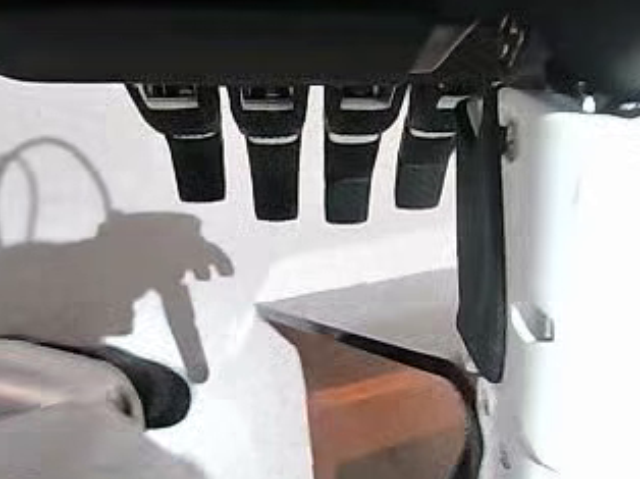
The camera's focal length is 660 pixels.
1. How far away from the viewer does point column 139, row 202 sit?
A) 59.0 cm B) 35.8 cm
A
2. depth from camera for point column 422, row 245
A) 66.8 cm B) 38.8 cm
A
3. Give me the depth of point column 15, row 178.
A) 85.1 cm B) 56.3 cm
B
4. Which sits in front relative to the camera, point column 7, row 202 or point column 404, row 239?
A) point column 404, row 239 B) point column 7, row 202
B
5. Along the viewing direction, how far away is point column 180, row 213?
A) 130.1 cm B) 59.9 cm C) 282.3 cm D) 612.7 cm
B
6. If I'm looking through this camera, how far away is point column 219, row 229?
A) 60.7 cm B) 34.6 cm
A
